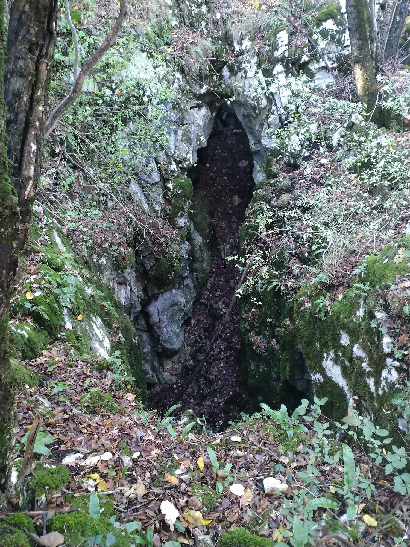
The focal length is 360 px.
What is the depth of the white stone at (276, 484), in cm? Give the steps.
Edges: (263, 485), (287, 485)
Real span ~ 12.7 cm
Span in pixels = 287 - 263 = 24 px
Depth = focal length * real span / span in pixels = 360 * 12.7 / 24 = 190.5 cm
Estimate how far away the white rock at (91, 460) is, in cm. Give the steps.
Edges: (81, 462), (99, 460)
Real span ~ 9.9 cm
Span in pixels = sqrt((99 - 81)**2 + (462 - 460)**2) = 18 px
Depth = focal length * real span / span in pixels = 360 * 9.9 / 18 = 198.0 cm
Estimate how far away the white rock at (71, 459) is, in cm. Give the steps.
Edges: (61, 461), (84, 456)
Real span ~ 12.5 cm
Span in pixels = sqrt((84 - 61)**2 + (461 - 456)**2) = 24 px
Depth = focal length * real span / span in pixels = 360 * 12.5 / 24 = 187.5 cm
